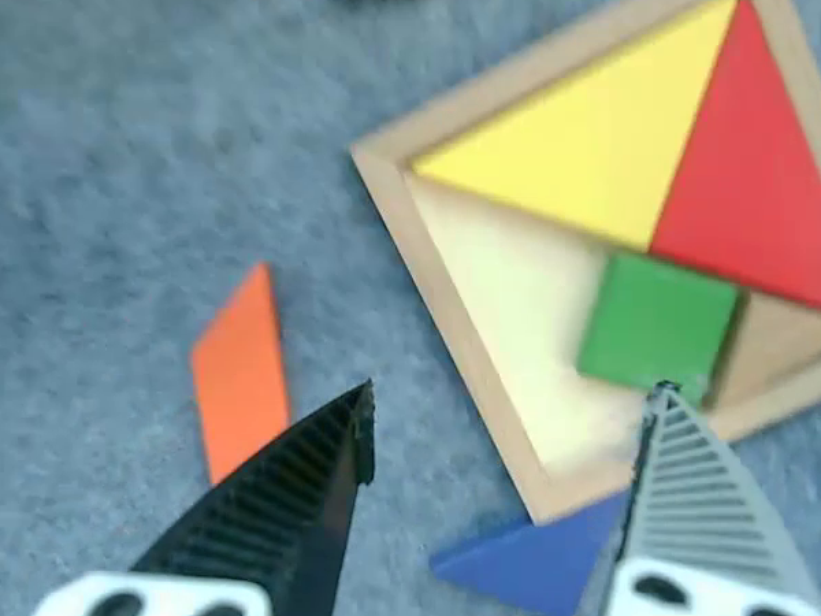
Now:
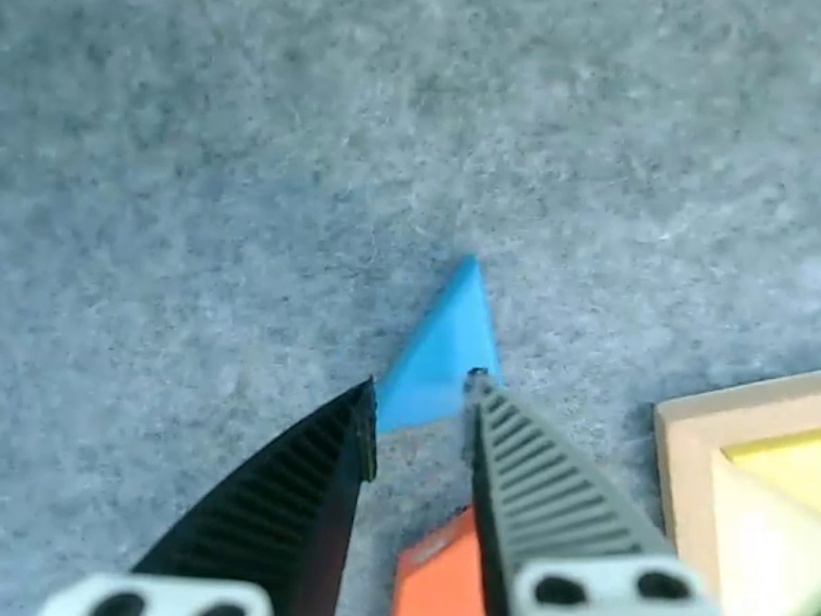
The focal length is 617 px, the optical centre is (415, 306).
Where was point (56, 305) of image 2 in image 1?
out of view
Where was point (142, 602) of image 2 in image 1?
on the gripper
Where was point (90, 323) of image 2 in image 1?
out of view
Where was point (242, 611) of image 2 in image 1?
on the gripper
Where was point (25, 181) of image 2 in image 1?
out of view
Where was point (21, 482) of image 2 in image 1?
out of view
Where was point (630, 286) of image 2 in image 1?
[306, 76]
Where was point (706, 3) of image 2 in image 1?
out of view
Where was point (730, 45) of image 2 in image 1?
out of view
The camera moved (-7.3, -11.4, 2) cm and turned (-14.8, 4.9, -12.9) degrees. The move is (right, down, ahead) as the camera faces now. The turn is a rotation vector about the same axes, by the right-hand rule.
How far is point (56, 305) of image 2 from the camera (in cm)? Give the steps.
Match in image 1: out of view, so can't triangulate
Depth by eye ~ 14.0 cm
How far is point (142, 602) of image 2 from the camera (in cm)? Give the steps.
Match in image 1: it moves with the camera, so can't triangulate
Depth by eye ~ 7.4 cm
